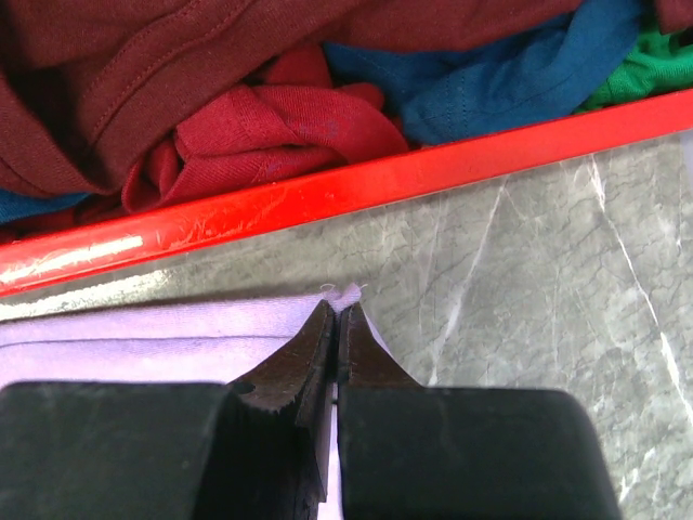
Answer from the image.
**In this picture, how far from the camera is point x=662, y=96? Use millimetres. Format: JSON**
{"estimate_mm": 147}

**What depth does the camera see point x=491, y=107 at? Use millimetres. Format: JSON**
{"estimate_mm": 161}

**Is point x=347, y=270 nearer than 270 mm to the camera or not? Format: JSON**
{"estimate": true}

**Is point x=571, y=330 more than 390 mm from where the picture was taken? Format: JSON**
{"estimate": false}

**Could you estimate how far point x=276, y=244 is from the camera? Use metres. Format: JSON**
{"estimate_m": 0.202}

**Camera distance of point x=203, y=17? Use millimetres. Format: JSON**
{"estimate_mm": 108}

